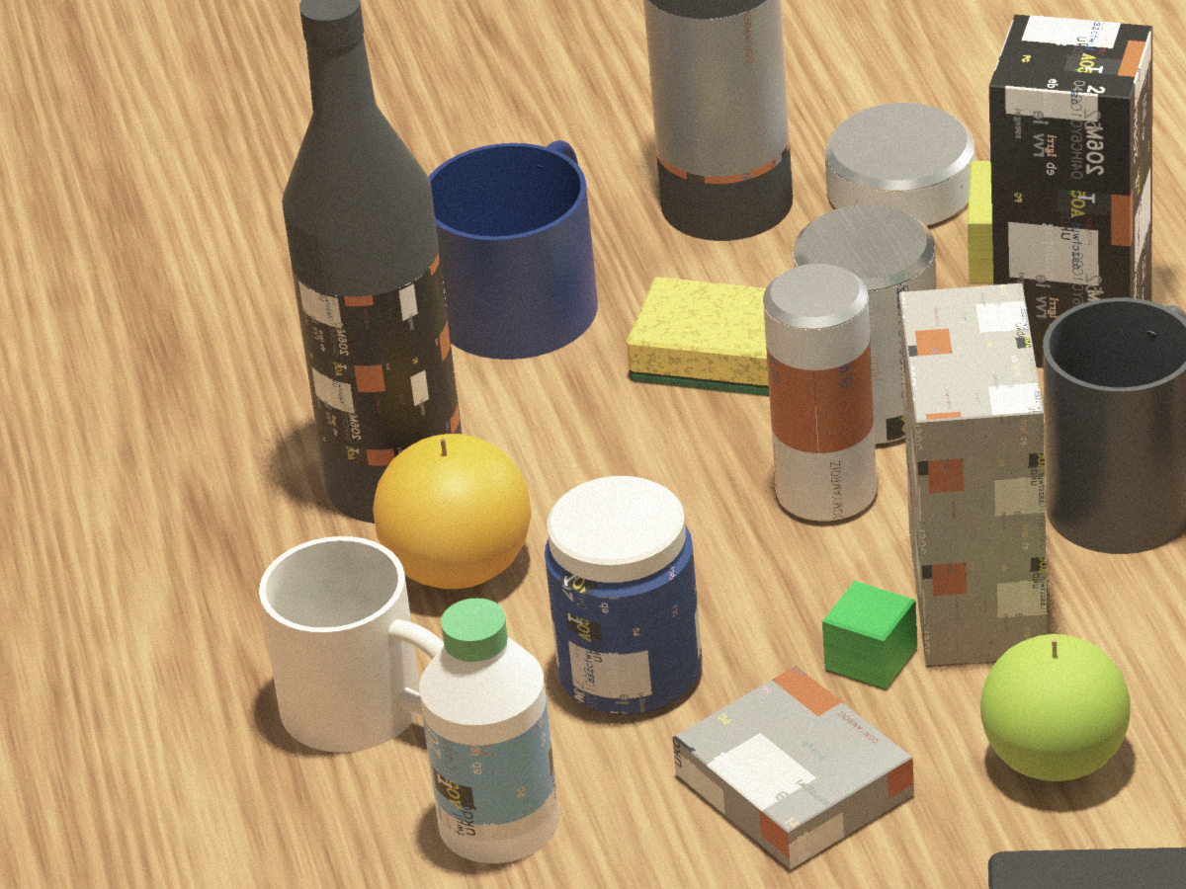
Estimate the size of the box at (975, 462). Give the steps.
Physical size ≈ 18.7 cm
Edges: (968, 287), (984, 662)
Apparent size = sqrt((984 - 968)^2 + (662 - 287)^2) = 375 px
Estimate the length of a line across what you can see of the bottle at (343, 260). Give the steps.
Physical size ≈ 7.5 cm
Edges: (292, 267), (438, 248)
Apparent size = sqrt((438 - 292)^2 + (267 - 248)^2) = 147 px
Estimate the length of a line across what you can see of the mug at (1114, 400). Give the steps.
Physical size ≈ 13.0 cm
Edges: (1114, 298), (1114, 553)
Apparent size = 553 - 298 = 255 px
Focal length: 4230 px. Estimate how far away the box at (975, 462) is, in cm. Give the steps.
Depth = focal length * physical size / apparent size = 4230 * 18.7 / 375 = 210.9 cm
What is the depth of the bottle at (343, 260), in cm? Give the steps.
Depth = focal length * physical size / apparent size = 4230 * 7.5 / 147 = 215.8 cm
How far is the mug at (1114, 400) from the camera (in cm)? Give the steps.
Depth = focal length * physical size / apparent size = 4230 * 13.0 / 255 = 215.6 cm
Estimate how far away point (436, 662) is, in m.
1.98
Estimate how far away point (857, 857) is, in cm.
200.5
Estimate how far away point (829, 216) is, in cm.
222.2
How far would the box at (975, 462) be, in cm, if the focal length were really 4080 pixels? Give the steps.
Depth = focal length * physical size / apparent size = 4080 * 18.7 / 375 = 203.5 cm
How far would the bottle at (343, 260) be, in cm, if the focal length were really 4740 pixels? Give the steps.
Depth = focal length * physical size / apparent size = 4740 * 7.5 / 147 = 241.8 cm
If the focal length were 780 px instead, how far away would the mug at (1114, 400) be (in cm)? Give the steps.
Depth = focal length * physical size / apparent size = 780 * 13.0 / 255 = 39.8 cm
